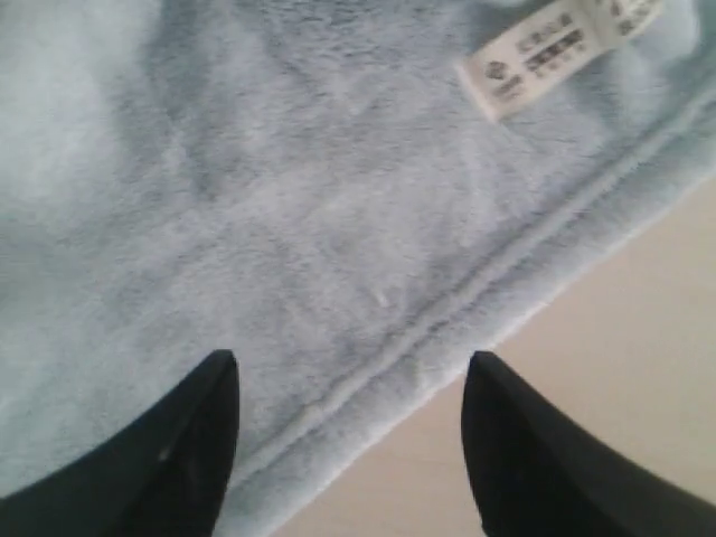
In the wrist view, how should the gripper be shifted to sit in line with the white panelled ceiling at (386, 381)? I can't spot any white panelled ceiling.
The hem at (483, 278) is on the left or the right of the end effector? Right.
